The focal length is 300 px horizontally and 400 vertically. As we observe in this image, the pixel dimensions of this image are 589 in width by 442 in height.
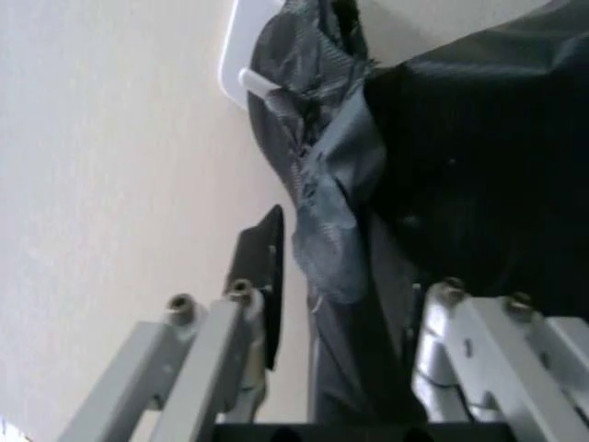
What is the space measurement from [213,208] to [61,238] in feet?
0.59

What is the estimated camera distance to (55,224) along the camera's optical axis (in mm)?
284

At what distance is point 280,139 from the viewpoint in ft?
0.45

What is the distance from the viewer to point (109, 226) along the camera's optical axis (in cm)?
26.4

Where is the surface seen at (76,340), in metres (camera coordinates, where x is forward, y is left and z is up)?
(0.349, 0.251, -0.104)

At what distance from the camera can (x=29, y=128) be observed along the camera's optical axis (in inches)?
9.75

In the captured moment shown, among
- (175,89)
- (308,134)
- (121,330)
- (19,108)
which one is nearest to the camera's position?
(308,134)

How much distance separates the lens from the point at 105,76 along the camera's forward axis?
21.0 centimetres

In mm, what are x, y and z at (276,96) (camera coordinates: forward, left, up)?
(127, 6, 40)

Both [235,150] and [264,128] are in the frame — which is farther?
[235,150]

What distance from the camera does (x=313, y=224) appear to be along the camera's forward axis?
122 mm

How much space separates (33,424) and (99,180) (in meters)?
0.43

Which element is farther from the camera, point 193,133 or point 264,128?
point 193,133

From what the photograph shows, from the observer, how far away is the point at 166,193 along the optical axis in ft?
0.76

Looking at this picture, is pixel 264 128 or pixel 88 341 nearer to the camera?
pixel 264 128

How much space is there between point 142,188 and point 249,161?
0.322ft

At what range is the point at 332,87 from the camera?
121mm

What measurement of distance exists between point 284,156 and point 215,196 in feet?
0.31

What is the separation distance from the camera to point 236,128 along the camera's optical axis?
19.5cm

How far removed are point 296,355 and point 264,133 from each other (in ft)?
0.53

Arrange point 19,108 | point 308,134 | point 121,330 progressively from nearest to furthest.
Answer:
point 308,134, point 19,108, point 121,330

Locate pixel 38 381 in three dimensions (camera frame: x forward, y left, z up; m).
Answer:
(0.416, 0.353, -0.167)

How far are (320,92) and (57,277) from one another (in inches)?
13.12
